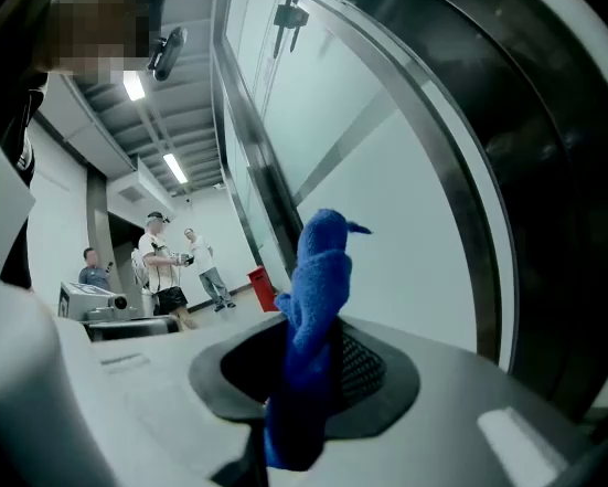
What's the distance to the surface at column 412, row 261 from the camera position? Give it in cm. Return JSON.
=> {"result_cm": 28.5}
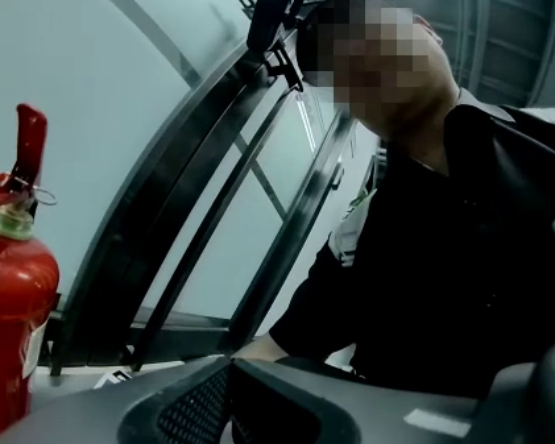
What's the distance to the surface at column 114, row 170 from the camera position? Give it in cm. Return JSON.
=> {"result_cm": 33.8}
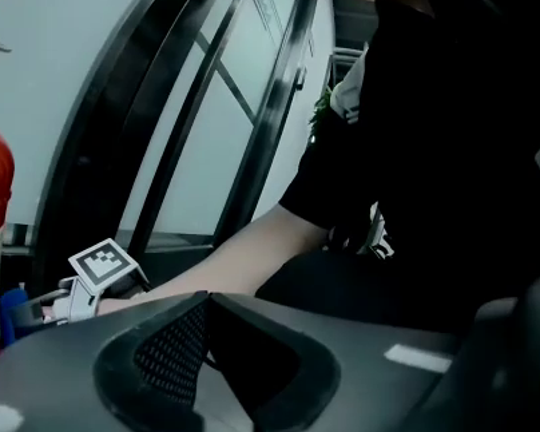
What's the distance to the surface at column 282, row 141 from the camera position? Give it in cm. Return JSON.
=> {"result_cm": 137.1}
